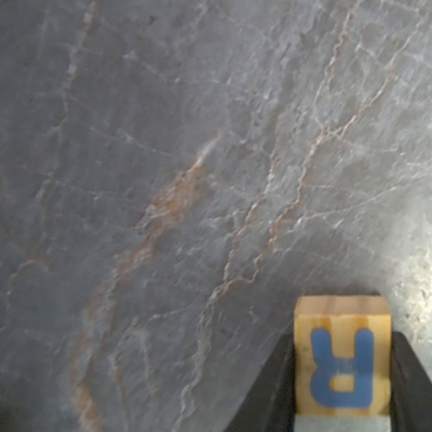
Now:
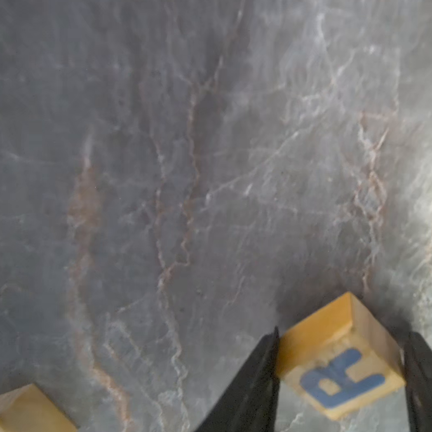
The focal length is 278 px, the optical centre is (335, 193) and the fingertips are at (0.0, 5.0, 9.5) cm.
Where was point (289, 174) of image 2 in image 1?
[378, 219]
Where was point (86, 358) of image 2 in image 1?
[76, 371]
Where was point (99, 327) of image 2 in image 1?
[115, 333]
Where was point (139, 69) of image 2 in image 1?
[284, 104]
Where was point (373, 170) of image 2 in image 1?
out of view
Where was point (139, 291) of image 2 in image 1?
[185, 300]
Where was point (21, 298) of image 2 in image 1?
[40, 280]
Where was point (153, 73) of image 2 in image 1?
[295, 110]
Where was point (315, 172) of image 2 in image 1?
[399, 223]
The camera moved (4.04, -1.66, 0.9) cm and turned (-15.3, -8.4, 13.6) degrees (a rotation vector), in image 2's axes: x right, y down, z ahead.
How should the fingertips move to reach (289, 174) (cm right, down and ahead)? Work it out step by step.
In image 1: (378, 219)
Lens distortion: small
With the camera's turn undone = (378, 219) rotated by (15.3, 8.4, -13.6) degrees = (418, 128)
Shift in x = 418 - 289 = 129 px
Pixels from centre = 418 - 335 = 83 px
Depth = (focal length · move right - pixels from centre · move ahead) / shift = (278 · 4.04 - 83 · 0.9) / 129 = (1123.12 - 74.7) / 129 = 1048.42 / 129 = 8.1 cm
Right of the camera = (x - centre x) · depth / focal length = (289 - 335) · 8.1 / 278 = -1.3 cm
Down from the camera = (y - centre y) · depth / focal length = (174 - 193) · 8.1 / 278 = -0.6 cm
From the fingertips = (right, down, depth) - fingertips = (-1.3, -0.6, 8.1) - (0.0, 5.0, 9.5) = (-1.3, -5.6, -1.4) cm
Between the fingers? no
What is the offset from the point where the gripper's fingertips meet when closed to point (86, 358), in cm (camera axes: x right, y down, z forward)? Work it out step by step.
In image 1: (76, 371)
Lens distortion: small
With the camera's turn undone = (76, 371) rotated by (15.3, 8.4, -13.6) degrees = (199, 307)
Shift in x = 199 - 86 = 113 px
Pixels from centre = 199 - 335 = -136 px
Depth = (focal length · move right - pixels from centre · move ahead) / shift = (278 · 4.04 - (-136) · 0.9) / 113 = (1123.12 - (-122.4)) / 113 = 1245.52 / 113 = 11.0 cm
Right of the camera ≈ -9.9 cm
Down from the camera ≈ 6.2 cm
From the fingertips = (right, down, depth) - fingertips = (-9.9, 6.2, 11.0) - (0.0, 5.0, 9.5) = (-9.9, 1.2, 1.5) cm
Between the fingers? no
